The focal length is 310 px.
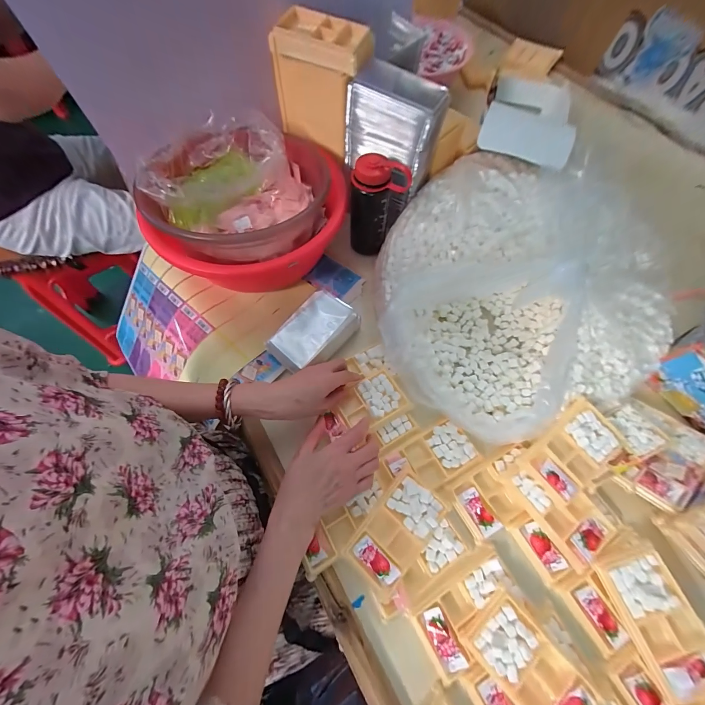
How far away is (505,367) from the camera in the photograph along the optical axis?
47.8 centimetres

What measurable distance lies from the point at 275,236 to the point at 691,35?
1012 mm

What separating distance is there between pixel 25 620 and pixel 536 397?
519 millimetres

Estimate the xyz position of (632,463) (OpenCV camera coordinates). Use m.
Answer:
(0.368, 0.147, 0.402)

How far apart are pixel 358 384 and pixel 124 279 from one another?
1241mm

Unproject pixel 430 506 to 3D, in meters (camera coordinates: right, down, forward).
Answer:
(0.101, 0.199, 0.393)

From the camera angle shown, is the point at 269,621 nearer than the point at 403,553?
Yes

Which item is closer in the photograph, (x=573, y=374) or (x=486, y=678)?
(x=486, y=678)

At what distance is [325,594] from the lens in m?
0.37

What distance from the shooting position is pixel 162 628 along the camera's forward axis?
7.40 inches

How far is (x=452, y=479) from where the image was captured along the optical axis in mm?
429

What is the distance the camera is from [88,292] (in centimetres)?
125.5

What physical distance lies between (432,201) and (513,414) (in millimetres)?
363

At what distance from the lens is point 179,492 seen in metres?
0.27

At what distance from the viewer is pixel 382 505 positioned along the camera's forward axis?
0.39m

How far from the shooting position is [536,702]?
0.32 m

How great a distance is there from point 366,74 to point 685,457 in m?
0.70

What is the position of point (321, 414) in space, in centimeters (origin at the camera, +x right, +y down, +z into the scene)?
(-4.1, 8.1, 40.3)

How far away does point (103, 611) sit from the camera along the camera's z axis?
0.559ft

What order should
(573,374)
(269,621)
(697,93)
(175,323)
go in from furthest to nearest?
(697,93), (175,323), (573,374), (269,621)

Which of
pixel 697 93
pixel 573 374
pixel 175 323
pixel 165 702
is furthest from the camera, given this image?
pixel 697 93

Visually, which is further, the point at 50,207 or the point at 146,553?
the point at 50,207

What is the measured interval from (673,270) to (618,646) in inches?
20.90
